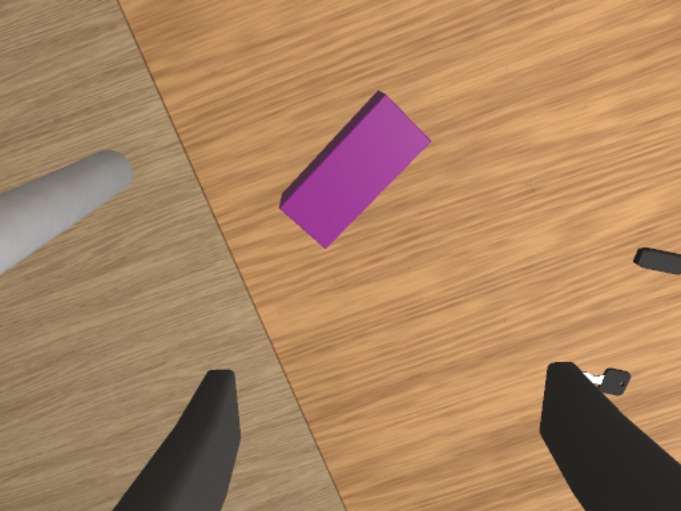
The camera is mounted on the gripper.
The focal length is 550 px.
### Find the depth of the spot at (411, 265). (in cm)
42.7 centimeters

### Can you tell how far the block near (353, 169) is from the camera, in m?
0.356 meters

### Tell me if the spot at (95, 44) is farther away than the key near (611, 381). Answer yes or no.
yes

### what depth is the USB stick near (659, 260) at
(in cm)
42.6 centimeters

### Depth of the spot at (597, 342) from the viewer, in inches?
18.1 inches

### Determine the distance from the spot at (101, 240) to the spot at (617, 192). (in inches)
42.3 inches

